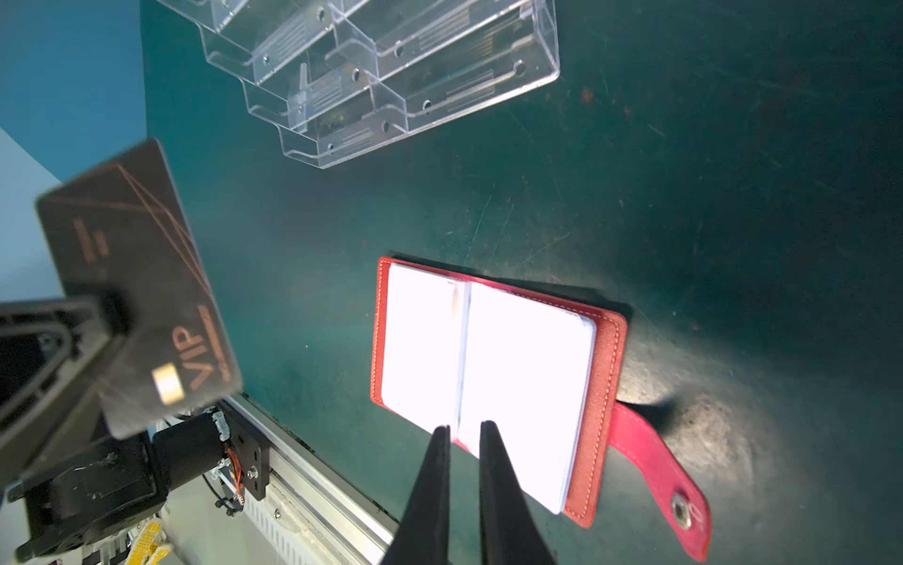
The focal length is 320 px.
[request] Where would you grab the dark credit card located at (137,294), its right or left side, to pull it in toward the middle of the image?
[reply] right
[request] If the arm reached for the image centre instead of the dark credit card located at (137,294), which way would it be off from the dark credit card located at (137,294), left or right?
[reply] right
